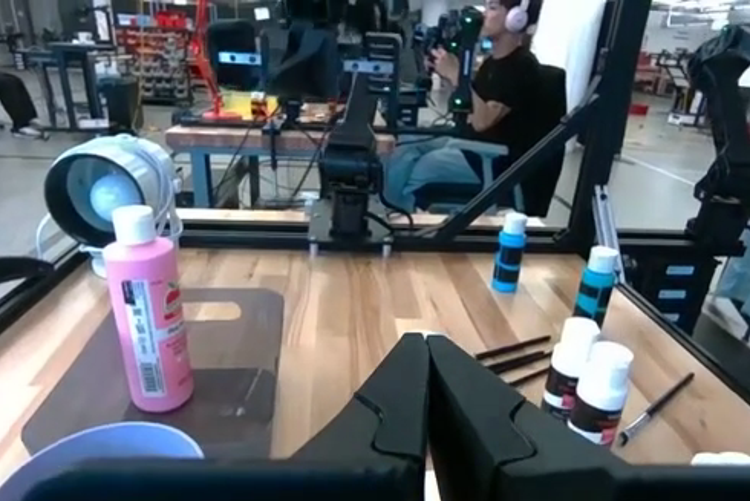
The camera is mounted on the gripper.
[INFO] the pink bottle seen at [140, 255] observed depth: 356 mm.
[INFO] the pink bottle seen at [140, 255] lateral position vs fingertips: Left 184 mm.
